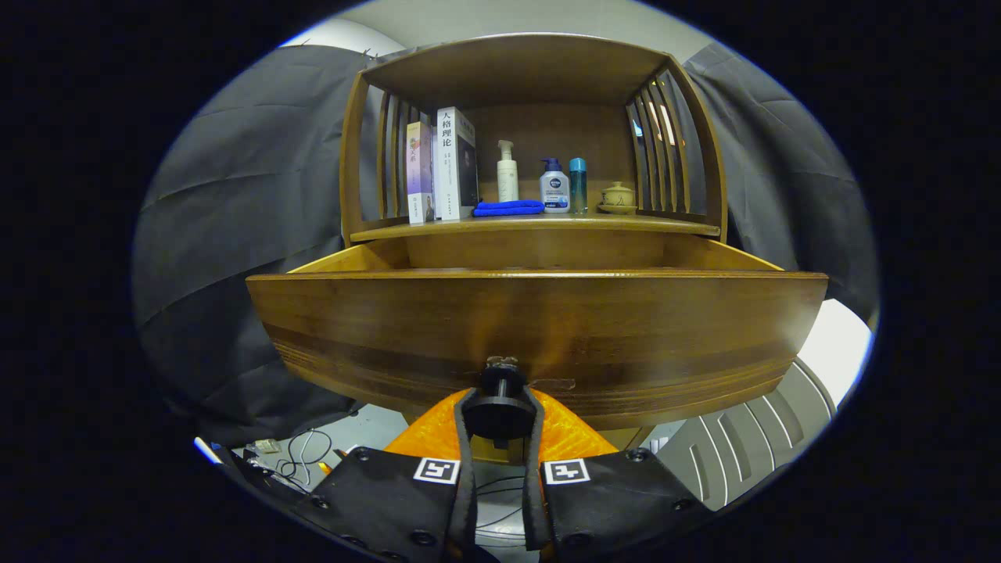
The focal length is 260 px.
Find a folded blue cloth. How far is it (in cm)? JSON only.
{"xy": [508, 207], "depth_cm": 45.3}
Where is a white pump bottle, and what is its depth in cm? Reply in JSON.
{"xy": [507, 171], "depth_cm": 47.8}
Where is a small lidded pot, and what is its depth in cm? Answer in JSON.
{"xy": [616, 197], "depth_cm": 46.7}
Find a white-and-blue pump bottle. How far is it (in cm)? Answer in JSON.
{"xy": [555, 185], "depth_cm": 47.0}
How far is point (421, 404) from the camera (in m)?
0.159
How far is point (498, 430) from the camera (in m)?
0.106
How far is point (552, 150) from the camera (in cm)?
53.4
